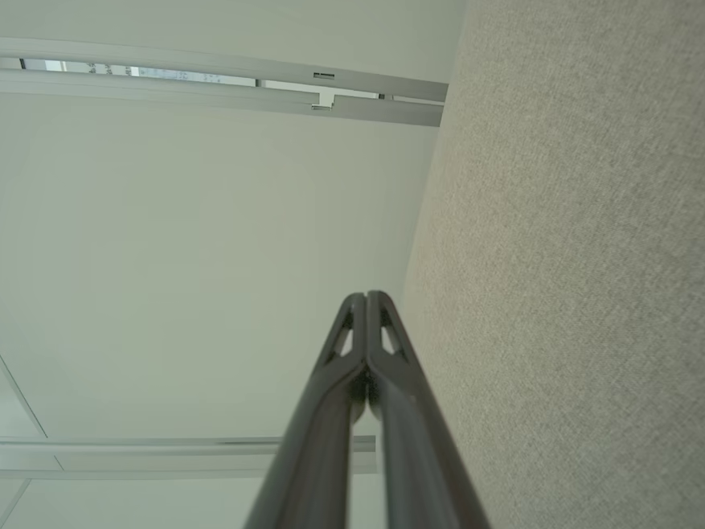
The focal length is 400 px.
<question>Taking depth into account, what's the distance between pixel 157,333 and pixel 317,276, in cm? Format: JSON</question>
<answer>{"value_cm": 41.1}</answer>
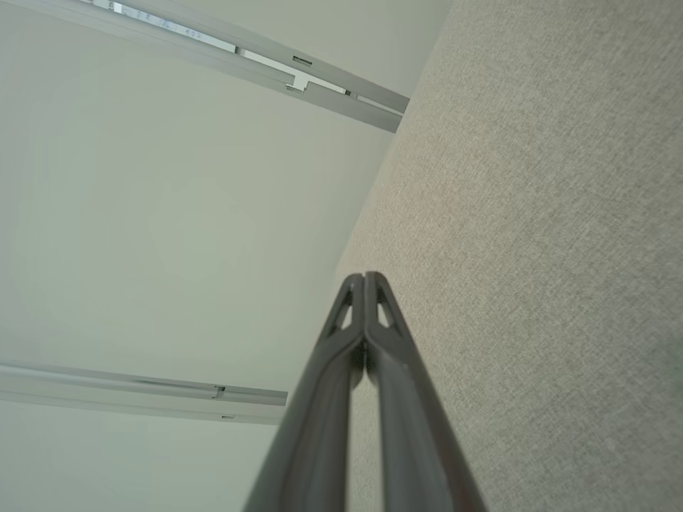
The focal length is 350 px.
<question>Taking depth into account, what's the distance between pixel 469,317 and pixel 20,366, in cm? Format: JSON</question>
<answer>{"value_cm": 120.8}</answer>
